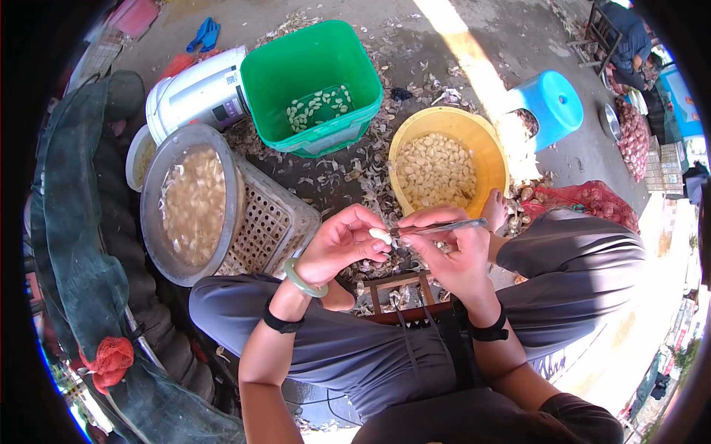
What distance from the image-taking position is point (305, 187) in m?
0.77

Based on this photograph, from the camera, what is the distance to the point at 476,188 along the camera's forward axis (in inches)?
28.79

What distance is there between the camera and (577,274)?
24.6cm

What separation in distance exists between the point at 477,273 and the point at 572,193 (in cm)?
70.3

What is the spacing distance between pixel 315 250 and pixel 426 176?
56.4cm

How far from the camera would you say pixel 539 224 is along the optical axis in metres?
0.40

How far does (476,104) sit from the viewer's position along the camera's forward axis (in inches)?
30.01

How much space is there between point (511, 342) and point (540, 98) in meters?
0.78

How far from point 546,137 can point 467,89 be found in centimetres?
38.2

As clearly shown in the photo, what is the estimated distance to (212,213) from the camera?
443 mm

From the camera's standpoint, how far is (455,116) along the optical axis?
582 millimetres

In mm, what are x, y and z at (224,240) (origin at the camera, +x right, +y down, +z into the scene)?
(-273, 12, 363)

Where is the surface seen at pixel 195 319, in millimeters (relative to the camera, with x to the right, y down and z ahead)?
(-325, 158, 309)

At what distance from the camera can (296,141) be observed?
437 millimetres

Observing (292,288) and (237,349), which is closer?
(292,288)

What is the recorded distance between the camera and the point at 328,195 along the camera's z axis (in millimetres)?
771

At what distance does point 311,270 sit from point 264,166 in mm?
664

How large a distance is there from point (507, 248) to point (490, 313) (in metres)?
0.23

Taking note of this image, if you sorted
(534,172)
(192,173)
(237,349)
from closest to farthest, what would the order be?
(237,349) < (192,173) < (534,172)

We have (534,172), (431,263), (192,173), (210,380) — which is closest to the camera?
(431,263)

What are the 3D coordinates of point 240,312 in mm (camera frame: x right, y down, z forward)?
(-219, 132, 324)

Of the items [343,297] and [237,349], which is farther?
[343,297]
